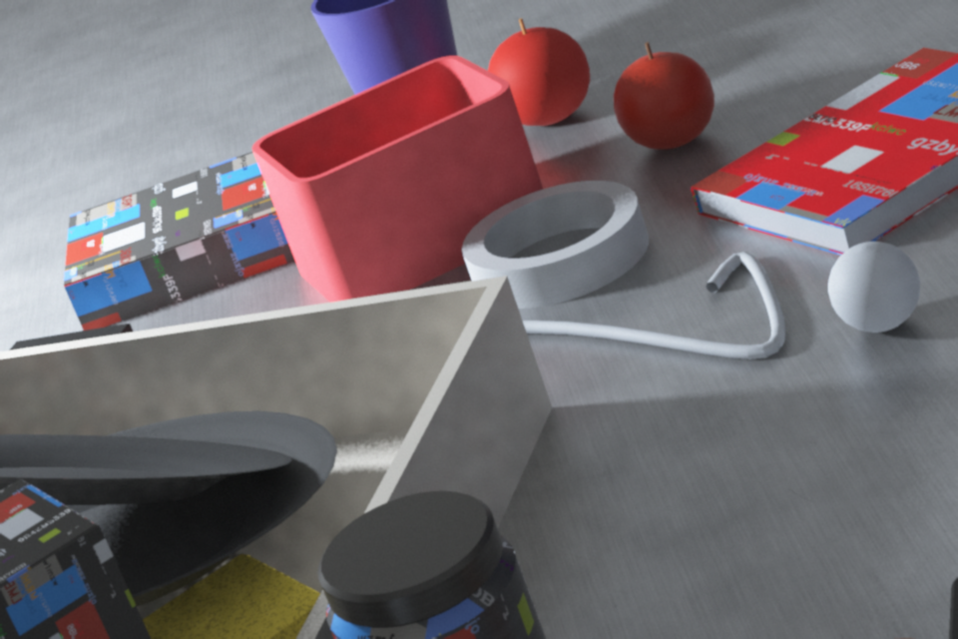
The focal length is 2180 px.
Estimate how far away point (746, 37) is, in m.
1.430
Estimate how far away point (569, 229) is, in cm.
124.7
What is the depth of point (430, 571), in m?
0.778
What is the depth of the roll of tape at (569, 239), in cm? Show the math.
Real size ≈ 9.8 cm
Opposite edges: (470, 273), (642, 216)
Apparent size = √((642 - 470)² + (273 - 216)²) = 181 px
Distance = focal length · real size / apparent size = 2180 · 9.8 / 181 = 118.0 cm
